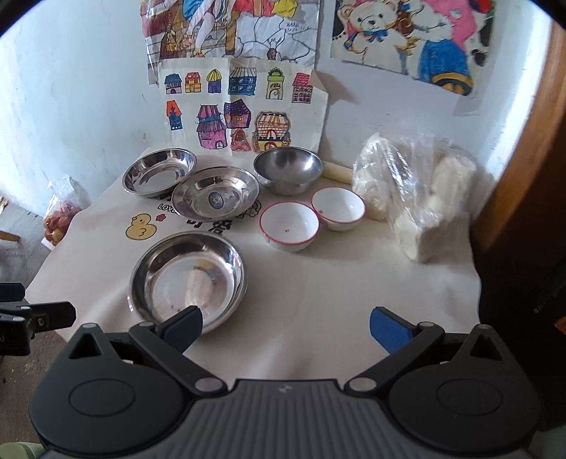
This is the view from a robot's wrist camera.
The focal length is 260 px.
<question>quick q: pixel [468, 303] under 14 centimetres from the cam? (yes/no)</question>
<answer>No.</answer>
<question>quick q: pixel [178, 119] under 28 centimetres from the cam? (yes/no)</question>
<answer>No.</answer>
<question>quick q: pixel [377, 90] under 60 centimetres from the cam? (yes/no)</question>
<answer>Yes.</answer>
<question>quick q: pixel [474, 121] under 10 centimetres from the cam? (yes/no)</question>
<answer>No.</answer>
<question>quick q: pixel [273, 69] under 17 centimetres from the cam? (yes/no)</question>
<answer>No.</answer>
